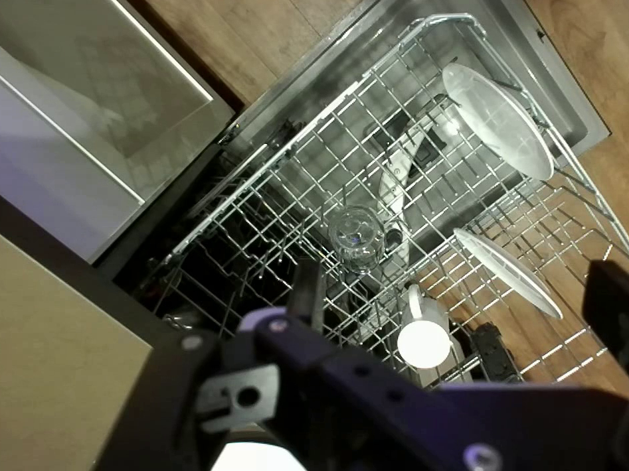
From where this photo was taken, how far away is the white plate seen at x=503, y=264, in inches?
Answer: Roughly 28 in.
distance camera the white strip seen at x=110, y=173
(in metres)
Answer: Roughly 0.69 m.
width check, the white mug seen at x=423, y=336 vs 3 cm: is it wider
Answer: Yes.
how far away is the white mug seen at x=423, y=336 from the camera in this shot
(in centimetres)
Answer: Roughly 77 cm.
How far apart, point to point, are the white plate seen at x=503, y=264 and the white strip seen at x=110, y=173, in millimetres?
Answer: Roughly 579 mm.
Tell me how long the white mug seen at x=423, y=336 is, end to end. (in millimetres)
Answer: Roughly 118 mm.
